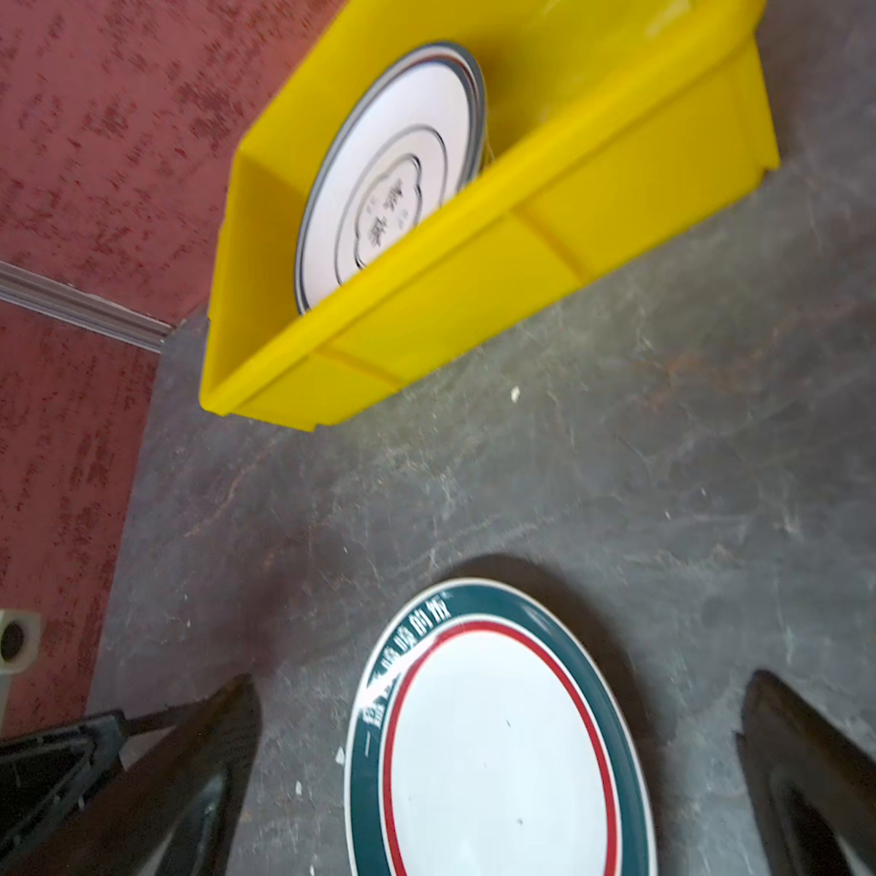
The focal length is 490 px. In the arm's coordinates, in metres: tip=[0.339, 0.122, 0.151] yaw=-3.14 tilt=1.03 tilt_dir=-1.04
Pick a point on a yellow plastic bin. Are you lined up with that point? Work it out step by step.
Yellow plastic bin: pixel (630, 132)
Where the gripper would land if lowered straight down: (717, 673)
Offset right in the picture ≈ 0.020 m (as if seen from straight overhead; perspective puts the point's pixel left of the landing spot)
Offset up in the picture ≈ 0.179 m
Picture right, in the arm's axes = (cos(yaw), sin(yaw)) = (cos(-3.14), sin(-3.14)) = (-1.000, -0.002)
Picture up, in the arm's axes = (-sin(yaw), cos(yaw)) = (0.002, -1.000)
Move = offset right × picture right + offset up × picture up = 0.020 × (-1.000, -0.002) + 0.179 × (0.002, -1.000) = (-0.020, -0.179) m
Target = tip + move = (0.339, 0.122) + (-0.020, -0.179) = (0.319, -0.057) m
Distance to move = √((-0.020)² + (-0.179)²) = 0.180 m
Lined up (within 0.02 m)? 0.180 ≥ 0.02, so no
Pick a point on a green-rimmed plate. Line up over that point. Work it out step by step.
Green-rimmed plate: pixel (494, 777)
Where the gripper would land if lowered straight down: (717, 673)
Offset right in the picture ≈ -0.110 m
Offset up in the picture ≈ -0.048 m
Picture right, in the arm's axes = (cos(yaw), sin(yaw)) = (cos(-3.14), sin(-3.14)) = (-1.000, -0.002)
Picture up, in the arm's axes = (-sin(yaw), cos(yaw)) = (0.002, -1.000)
Move = offset right × picture right + offset up × picture up = -0.110 × (-1.000, -0.002) + (-0.048) × (0.002, -1.000) = (0.110, 0.048) m
Target = tip + move = (0.339, 0.122) + (0.110, 0.048) = (0.449, 0.170) m
Distance to move = √(0.110² + 0.048²) = 0.120 m
Lined up to begin with (within 0.02 m)? 0.120 ≥ 0.02, so no
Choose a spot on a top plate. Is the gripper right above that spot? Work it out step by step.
Top plate: pixel (406, 150)
Where the gripper would land if lowered straight down: (717, 673)
Offset right in the picture ≈ -0.144 m
Offset up in the picture ≈ 0.306 m
Picture right, in the arm's axes = (cos(yaw), sin(yaw)) = (cos(-3.14), sin(-3.14)) = (-1.000, -0.002)
Picture up, in the arm's axes = (-sin(yaw), cos(yaw)) = (0.002, -1.000)
Move = offset right × picture right + offset up × picture up = -0.144 × (-1.000, -0.002) + 0.306 × (0.002, -1.000) = (0.145, -0.306) m
Target = tip + move = (0.339, 0.122) + (0.145, -0.306) = (0.484, -0.184) m
Distance to move = √(0.145² + (-0.306)²) = 0.339 m
Lined up (within 0.02 m)? 0.339 ≥ 0.02, so no
